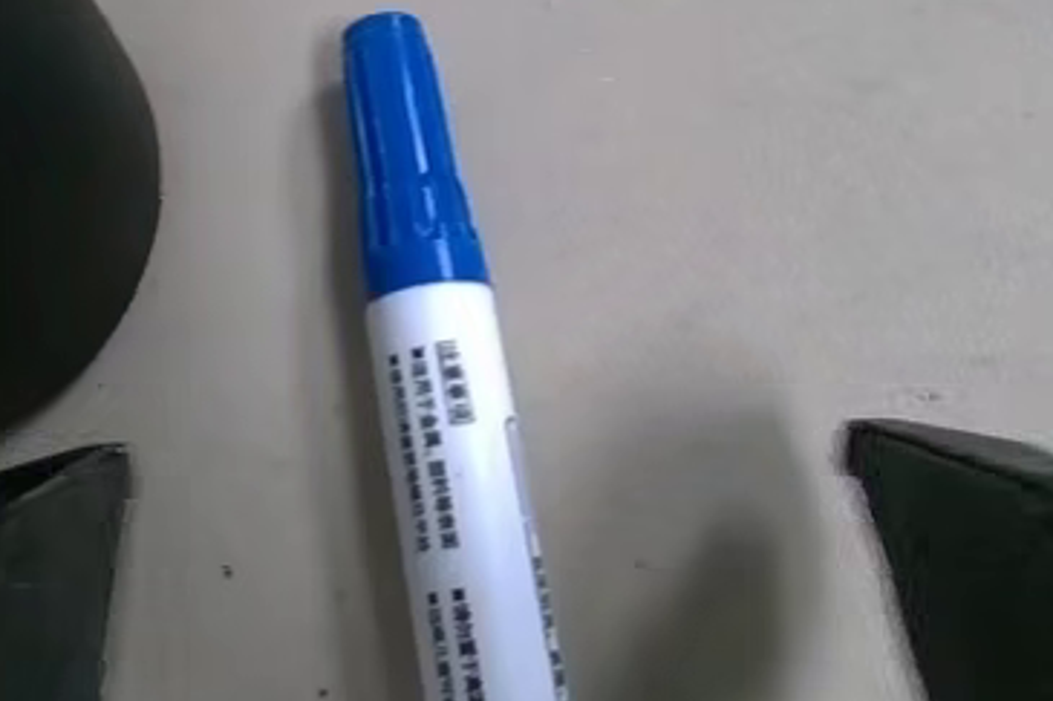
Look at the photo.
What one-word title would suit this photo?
Marker

How wide is the blue cap near [413, 165] from the gripper's point of view (inches)?
Something like 0.4 inches.

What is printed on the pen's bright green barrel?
The barrel is white, not green, and has dark Chinese text printed on it.

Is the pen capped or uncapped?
Capped

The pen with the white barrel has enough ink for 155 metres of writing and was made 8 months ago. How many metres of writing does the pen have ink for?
155 metres

